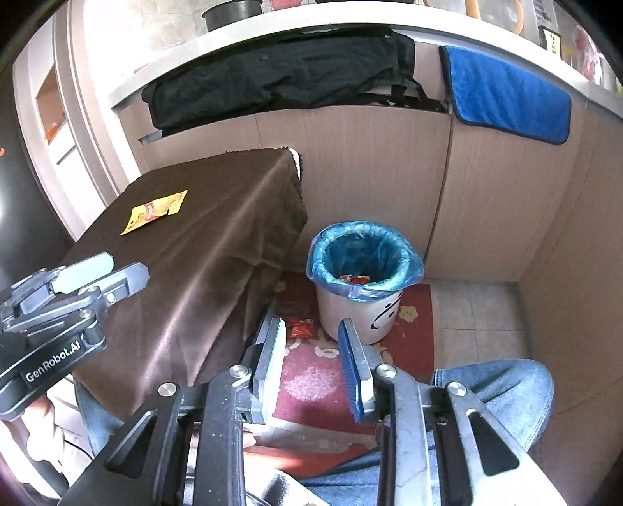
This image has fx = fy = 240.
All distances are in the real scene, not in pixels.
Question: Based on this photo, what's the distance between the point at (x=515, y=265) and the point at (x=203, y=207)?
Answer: Approximately 0.876 meters.

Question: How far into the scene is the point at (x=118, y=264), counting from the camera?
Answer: Approximately 0.293 meters.

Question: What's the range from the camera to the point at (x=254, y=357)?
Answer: Approximately 0.089 meters.

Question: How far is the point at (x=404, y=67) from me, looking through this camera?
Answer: Approximately 0.310 meters.

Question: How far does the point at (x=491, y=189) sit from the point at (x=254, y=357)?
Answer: Approximately 0.614 meters.

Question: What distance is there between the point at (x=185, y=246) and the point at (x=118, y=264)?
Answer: Approximately 0.138 meters.

